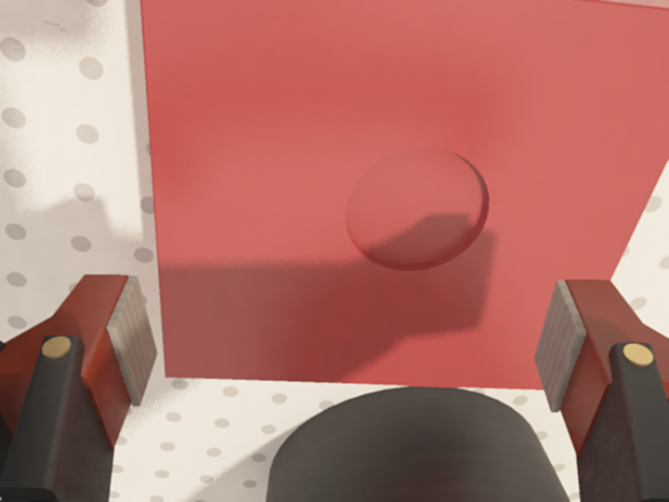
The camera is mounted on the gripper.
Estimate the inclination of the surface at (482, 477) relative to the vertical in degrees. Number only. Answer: 3
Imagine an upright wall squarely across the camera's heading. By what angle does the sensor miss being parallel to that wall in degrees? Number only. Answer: 54
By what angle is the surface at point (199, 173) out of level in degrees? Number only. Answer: 0
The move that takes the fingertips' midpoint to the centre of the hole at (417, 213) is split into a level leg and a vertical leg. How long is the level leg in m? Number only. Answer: 0.022
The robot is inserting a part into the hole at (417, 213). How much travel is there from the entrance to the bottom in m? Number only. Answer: 0.003
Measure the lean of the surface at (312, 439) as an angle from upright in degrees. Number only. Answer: 5
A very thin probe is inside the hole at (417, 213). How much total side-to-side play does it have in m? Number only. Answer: 0.038
